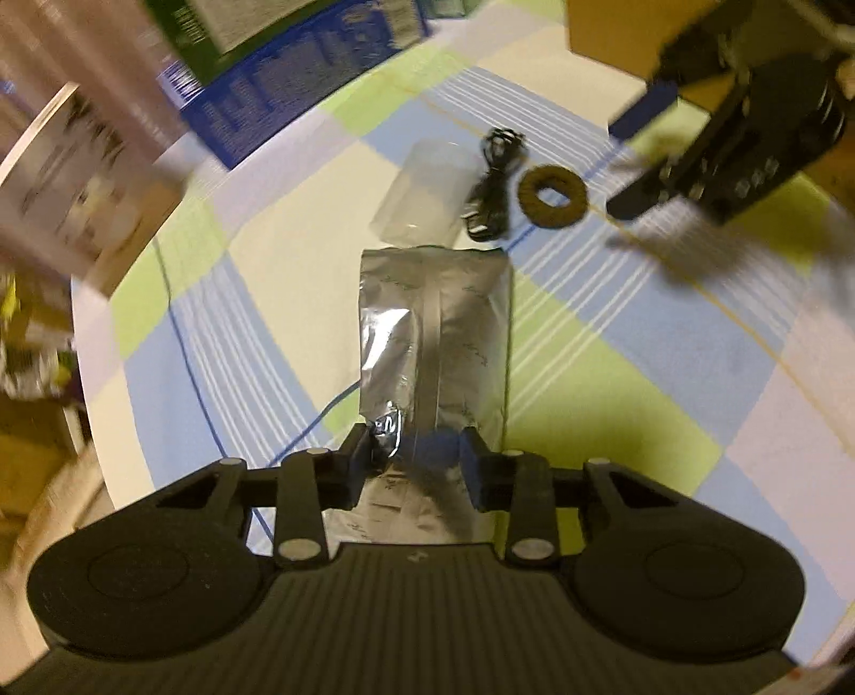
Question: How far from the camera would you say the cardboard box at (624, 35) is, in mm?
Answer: 241 millimetres.

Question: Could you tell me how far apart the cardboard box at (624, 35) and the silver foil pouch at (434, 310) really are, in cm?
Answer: 32.1 centimetres.

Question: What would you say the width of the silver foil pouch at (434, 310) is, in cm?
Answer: 6.8 centimetres.

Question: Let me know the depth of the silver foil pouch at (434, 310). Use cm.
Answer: 17.5 centimetres.

